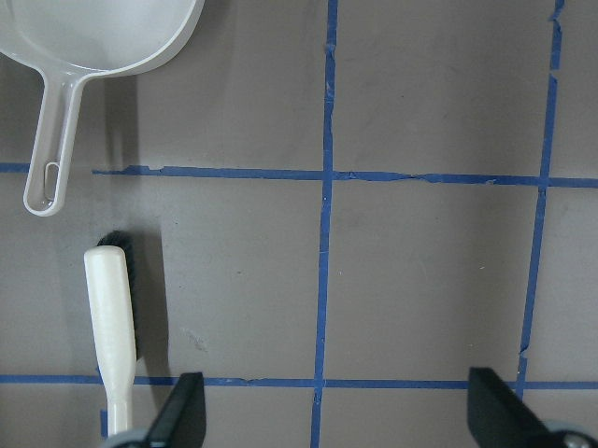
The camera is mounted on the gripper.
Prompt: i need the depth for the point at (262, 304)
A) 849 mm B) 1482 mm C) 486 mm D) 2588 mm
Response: C)

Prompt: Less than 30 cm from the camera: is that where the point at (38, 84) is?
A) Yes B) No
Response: B)

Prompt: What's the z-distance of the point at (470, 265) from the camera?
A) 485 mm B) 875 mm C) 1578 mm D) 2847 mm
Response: A)

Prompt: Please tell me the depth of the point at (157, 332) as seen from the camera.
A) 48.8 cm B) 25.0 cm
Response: A)

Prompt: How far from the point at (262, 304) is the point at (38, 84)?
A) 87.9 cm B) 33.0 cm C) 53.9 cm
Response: B)

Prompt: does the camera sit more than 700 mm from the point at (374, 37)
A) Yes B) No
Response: B)

